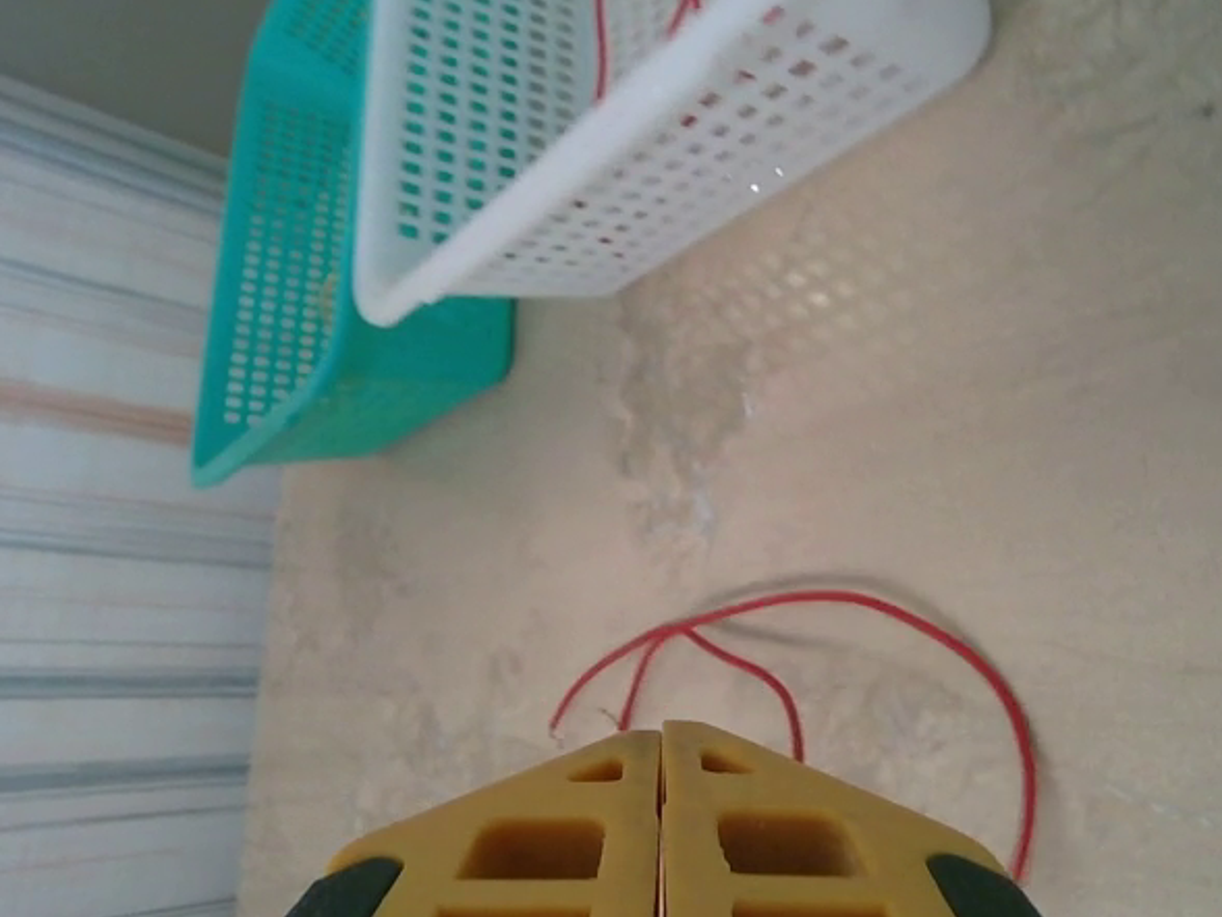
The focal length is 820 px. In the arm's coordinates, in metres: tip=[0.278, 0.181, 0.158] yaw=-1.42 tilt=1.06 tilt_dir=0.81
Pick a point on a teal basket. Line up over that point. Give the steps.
Teal basket: at (403, 378)
Going straight down, the gripper lands at: (1142, 738)
Error right in the picture: about -0.279 m
Error up in the picture: about 0.160 m
Picture right, in the arm's axes = (cos(yaw), sin(yaw)) = (cos(-1.42), sin(-1.42)) = (0.150, -0.989)
Picture up, in the arm's axes = (-sin(yaw), cos(yaw)) = (0.989, 0.150)
Move = error right * picture right + error up * picture up = -0.279 * (0.150, -0.989) + 0.160 * (0.989, 0.150) = (0.116, 0.300) m
Target = tip + move = (0.278, 0.181) + (0.116, 0.300) = (0.394, 0.481) m
Distance to move = sqrt(0.116^2 + 0.300^2) = 0.322 m
Lined up before moving (within 0.02 m)? 0.322 >= 0.02, so no
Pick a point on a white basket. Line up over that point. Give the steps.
White basket: at (501, 129)
Going straight down, the gripper lands at: (1142, 738)
Error right in the picture: about -0.212 m
Error up in the picture: about 0.264 m
Picture right, in the arm's axes = (cos(yaw), sin(yaw)) = (cos(-1.42), sin(-1.42)) = (0.150, -0.989)
Picture up, in the arm's axes = (-sin(yaw), cos(yaw)) = (0.989, 0.150)
Move = error right * picture right + error up * picture up = -0.212 * (0.150, -0.989) + 0.264 * (0.989, 0.150) = (0.229, 0.249) m
Target = tip + move = (0.278, 0.181) + (0.229, 0.249) = (0.507, 0.430) m
Distance to move = sqrt(0.229^2 + 0.249^2) = 0.338 m
Lined up before moving (within 0.02 m)? 0.338 >= 0.02, so no
